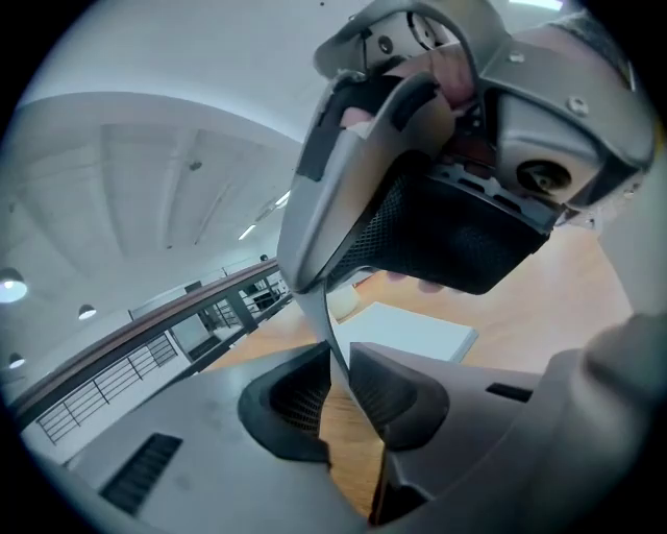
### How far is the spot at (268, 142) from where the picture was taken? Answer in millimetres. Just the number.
1242

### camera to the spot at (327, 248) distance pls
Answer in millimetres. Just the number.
82

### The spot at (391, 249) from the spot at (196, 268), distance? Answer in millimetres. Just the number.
6002

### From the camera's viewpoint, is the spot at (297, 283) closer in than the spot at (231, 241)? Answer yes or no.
Yes

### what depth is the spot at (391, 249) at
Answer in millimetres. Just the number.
94

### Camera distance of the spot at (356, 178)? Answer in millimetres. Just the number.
62

